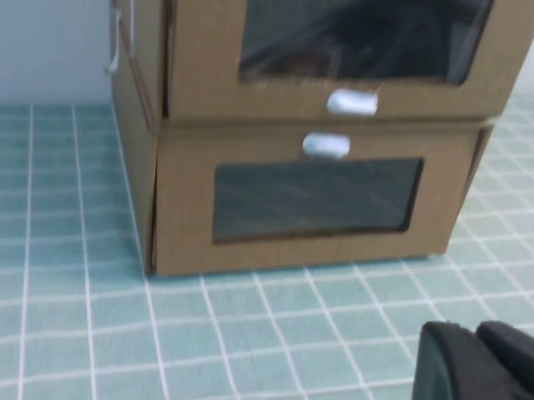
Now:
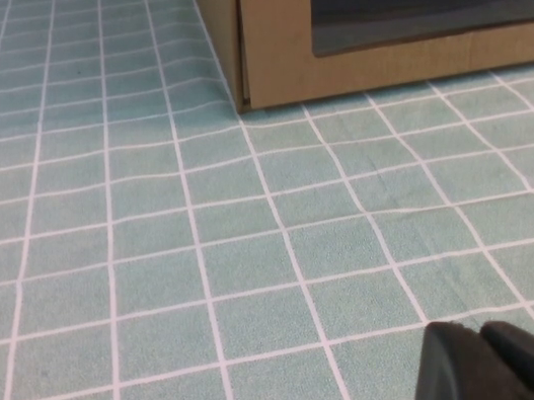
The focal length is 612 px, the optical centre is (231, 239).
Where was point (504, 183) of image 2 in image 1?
[344, 376]
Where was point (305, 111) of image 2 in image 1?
[201, 280]
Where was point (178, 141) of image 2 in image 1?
[90, 298]
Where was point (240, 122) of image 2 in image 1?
[146, 283]
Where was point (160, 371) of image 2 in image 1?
out of view
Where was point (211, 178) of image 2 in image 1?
[114, 342]
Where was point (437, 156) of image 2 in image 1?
[298, 343]
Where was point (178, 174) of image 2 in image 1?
[87, 334]
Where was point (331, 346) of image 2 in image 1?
out of view
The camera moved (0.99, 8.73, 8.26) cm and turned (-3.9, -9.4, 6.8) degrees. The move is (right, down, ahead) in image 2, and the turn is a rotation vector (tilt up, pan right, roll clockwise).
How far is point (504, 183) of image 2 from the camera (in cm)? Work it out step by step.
Match in image 1: (344, 376)
Lens distortion: small
Without the rotation = (344, 376) rotated by (3.9, 9.4, -6.8) degrees = (464, 317)
Parallax in y = 317 − 183 = 134 px
Pixels from centre = 317 − 239 = 78 px
Depth = (focal length × move down − pixels from centre × move ahead) ÷ parallax = (612 × 8.73 − 78 × 8.26) ÷ 134 = (5342.76 − 644.28) ÷ 134 = 4698.48 ÷ 134 = 35.1 cm
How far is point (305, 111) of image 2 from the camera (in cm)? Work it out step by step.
Match in image 1: (201, 280)
Lens distortion: small
Without the rotation = (201, 280) rotated by (3.9, 9.4, -6.8) degrees = (304, 236)
Parallax in y = 236 − 111 = 125 px
Pixels from centre = 236 − 239 = -3 px
Depth = (focal length × move down − pixels from centre × move ahead) ÷ parallax = (612 × 8.73 − (-3) × 8.26) ÷ 125 = (5342.76 − (-24.78)) ÷ 125 = 5367.54 ÷ 125 = 42.9 cm
